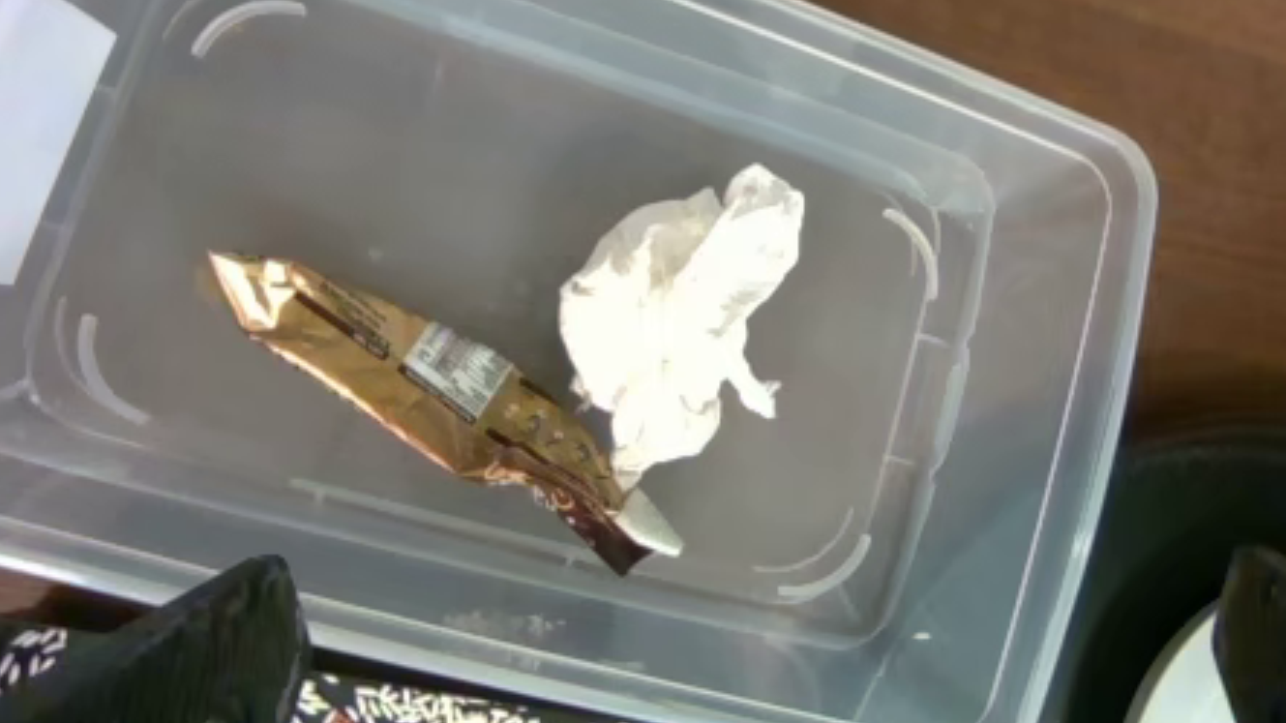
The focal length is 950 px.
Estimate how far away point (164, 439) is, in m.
0.302
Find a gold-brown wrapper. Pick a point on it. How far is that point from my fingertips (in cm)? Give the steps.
Where the fingertips would meet: pixel (759, 603), depth: about 9.5 cm
Gold-brown wrapper: pixel (433, 384), depth: about 29.9 cm
Forward = object depth - fingertip depth = 29.9 - 9.5 = 20.4 cm
Right of the fingertips: about -10.5 cm
Down from the fingertips: about 0.3 cm
Straight-line distance = sqrt(forward^2 + right^2 + down^2) = sqrt(20.4^2 + (-10.5)^2 + 0.3^2) = 22.9 cm
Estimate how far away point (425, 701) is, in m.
0.315
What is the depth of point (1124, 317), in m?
0.269
